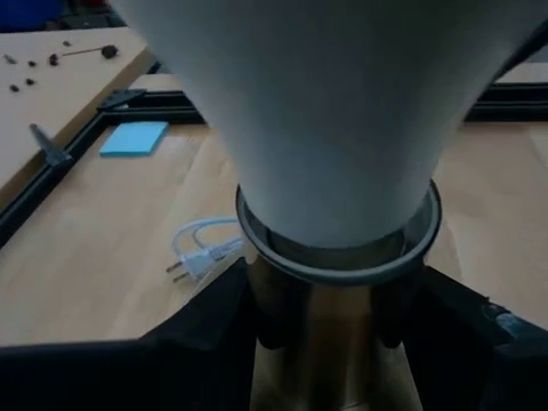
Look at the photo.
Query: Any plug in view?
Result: Yes.
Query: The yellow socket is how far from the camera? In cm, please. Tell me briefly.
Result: I can't answer that: there isn't a yellow socket in the photo.
